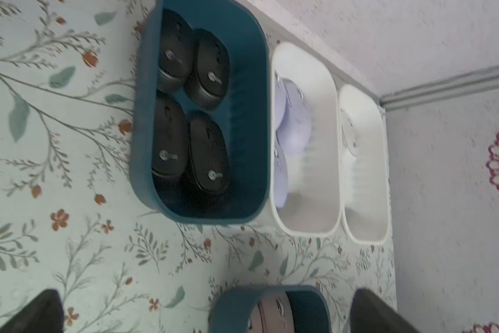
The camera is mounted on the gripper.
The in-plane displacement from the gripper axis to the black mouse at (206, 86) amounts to 0.2 in left and 1.3 in down.
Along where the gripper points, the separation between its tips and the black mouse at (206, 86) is 11.5 in.
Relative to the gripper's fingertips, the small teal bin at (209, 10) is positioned 0.1 in left, 1.7 in up and 13.2 in forward.
